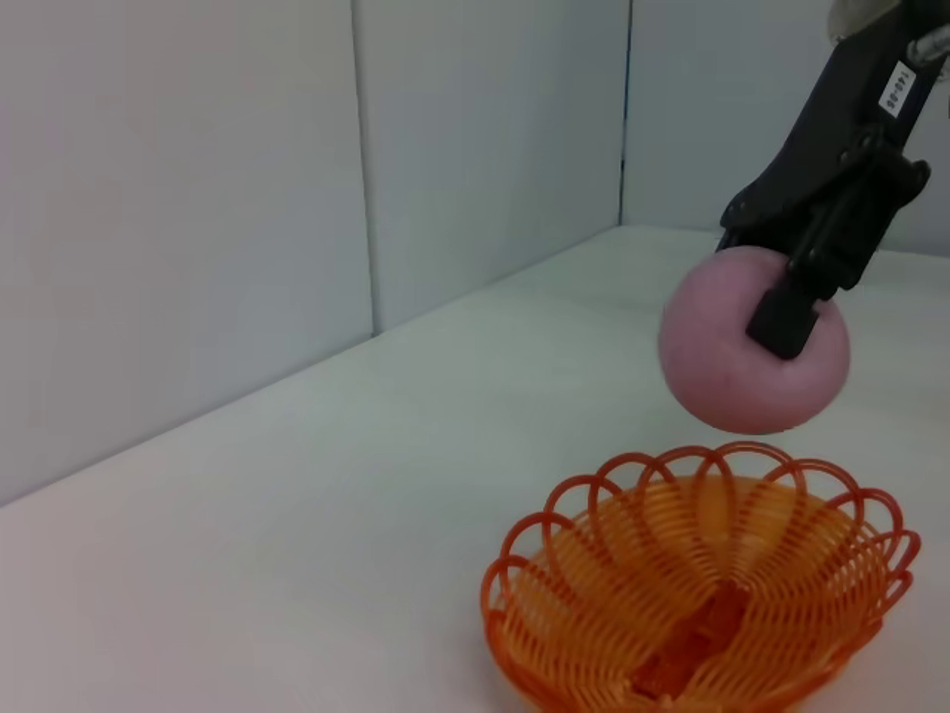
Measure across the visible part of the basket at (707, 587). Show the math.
Real size ≈ 13.9 cm
Edge pixels: (484, 577), (910, 577)
Size in the image = 910 - 484 = 426 px
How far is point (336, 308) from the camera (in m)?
0.588
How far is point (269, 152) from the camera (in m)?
0.516
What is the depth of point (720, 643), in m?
0.318
